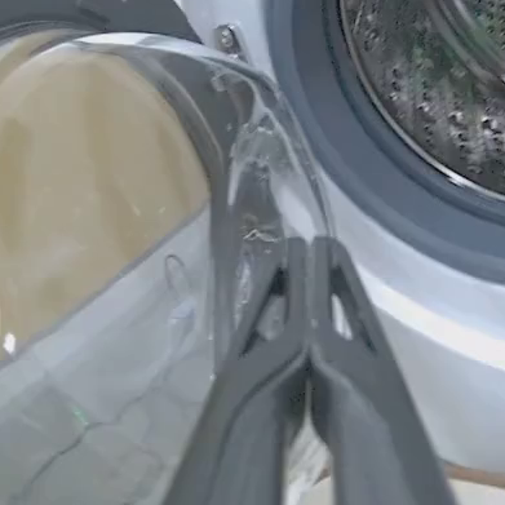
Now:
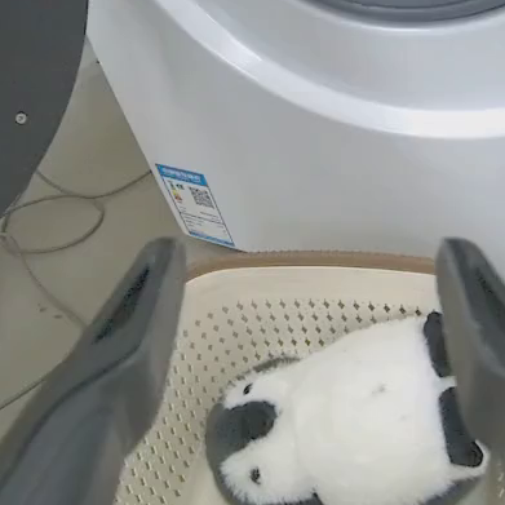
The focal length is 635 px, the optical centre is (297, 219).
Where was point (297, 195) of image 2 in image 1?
[422, 395]
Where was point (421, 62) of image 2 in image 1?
out of view
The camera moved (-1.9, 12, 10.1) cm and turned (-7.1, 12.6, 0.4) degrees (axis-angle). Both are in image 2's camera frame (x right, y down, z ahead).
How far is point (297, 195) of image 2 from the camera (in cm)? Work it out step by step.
Same point in image 1: (422, 395)
Lens distortion: small
Without the rotation = (422, 395) rotated by (7.1, -12.6, -0.4) degrees = (280, 310)
Parallax in y = 310 - 195 = 115 px
Pixels from centre = 310 - 219 = 91 px
Depth = (focal length × move down - pixels from centre × move ahead) / parallax = (635 × 12 - 91 × 10.1) / 115 = (7620 - 919.1) / 115 = 6700.9 / 115 = 58.3 cm
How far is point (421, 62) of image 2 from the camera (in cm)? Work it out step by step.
Same point in image 1: out of view, so can't triangulate
Estimated depth ≈ 44.0 cm
